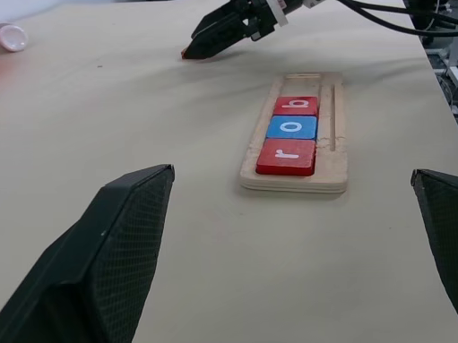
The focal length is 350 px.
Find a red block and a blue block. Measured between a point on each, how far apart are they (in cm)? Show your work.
Red block: pixel (284, 157), depth: about 20.2 cm
Blue block: pixel (284, 127), depth: about 23.1 cm
Gap in the image plane: about 1.9 cm
Depth gap = 23.1 - 20.2 = 2.9 cm
Total distance = sqrt(gap in the image plane^2 + depth gap^2) = sqrt(1.9^2 + 2.9^2) = 3.5 cm
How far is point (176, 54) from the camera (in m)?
0.413
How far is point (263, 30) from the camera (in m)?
0.361
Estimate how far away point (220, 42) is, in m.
0.370
